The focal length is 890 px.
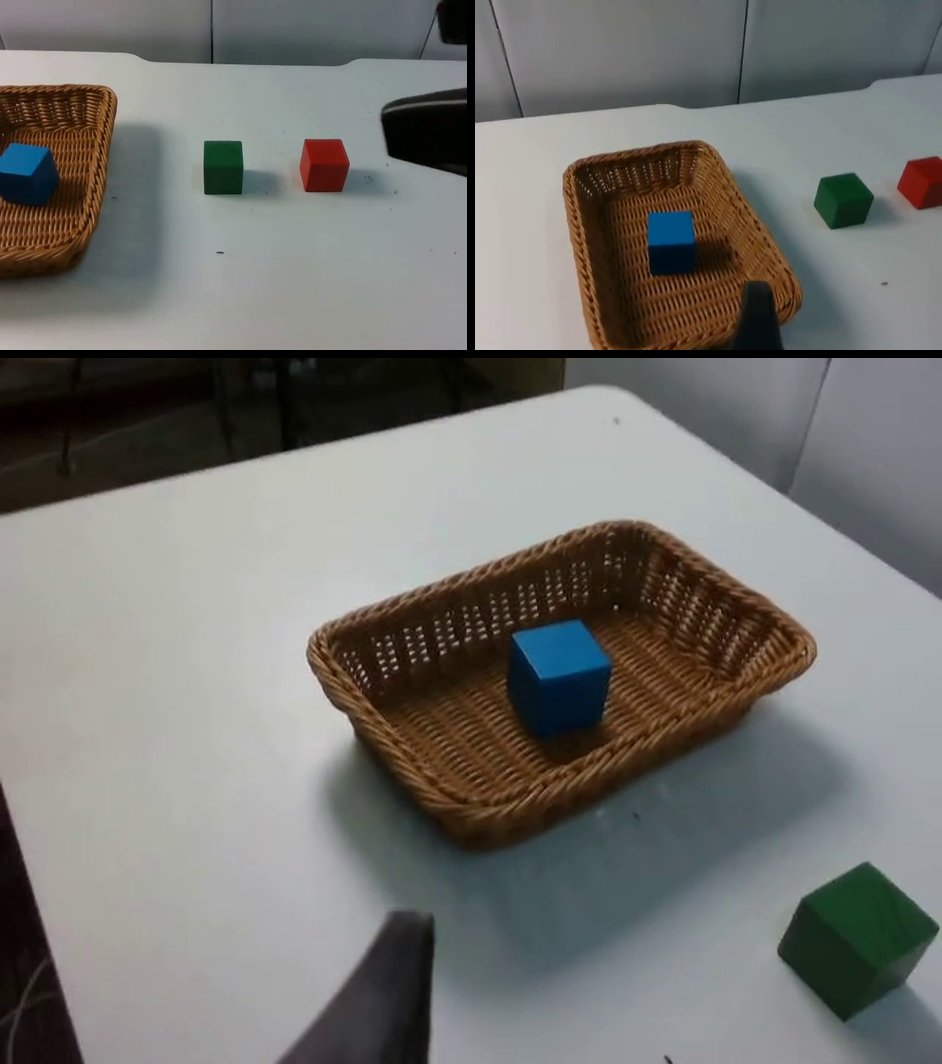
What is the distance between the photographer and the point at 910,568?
831 millimetres

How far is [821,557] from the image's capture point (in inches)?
31.19

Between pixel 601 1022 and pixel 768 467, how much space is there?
68.6cm

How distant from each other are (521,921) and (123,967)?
0.21 m

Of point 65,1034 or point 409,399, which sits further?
point 409,399

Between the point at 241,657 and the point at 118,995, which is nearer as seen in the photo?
the point at 118,995

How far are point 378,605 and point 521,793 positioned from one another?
0.19 m

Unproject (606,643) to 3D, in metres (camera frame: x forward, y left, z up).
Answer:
(0.674, -0.103, 0.071)

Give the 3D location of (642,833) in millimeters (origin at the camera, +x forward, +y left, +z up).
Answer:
(559, -108, -61)

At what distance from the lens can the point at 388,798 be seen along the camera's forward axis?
0.57 m

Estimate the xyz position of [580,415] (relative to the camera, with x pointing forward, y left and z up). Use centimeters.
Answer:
(96.4, -11.9, 34.3)

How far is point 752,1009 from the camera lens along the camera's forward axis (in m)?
0.48

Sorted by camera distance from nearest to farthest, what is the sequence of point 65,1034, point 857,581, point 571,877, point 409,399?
point 65,1034, point 571,877, point 857,581, point 409,399

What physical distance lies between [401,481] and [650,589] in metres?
0.29

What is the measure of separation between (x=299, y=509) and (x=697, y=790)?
44.1cm

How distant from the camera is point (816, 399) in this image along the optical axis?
864 millimetres

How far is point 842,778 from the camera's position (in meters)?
0.60

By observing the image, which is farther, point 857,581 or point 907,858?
point 857,581

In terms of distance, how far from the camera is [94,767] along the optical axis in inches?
22.59

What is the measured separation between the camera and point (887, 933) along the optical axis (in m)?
0.46

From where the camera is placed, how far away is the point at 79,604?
690 mm

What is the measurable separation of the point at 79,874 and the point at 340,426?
84.14 inches

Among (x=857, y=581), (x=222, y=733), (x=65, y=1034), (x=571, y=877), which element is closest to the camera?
(x=65, y=1034)
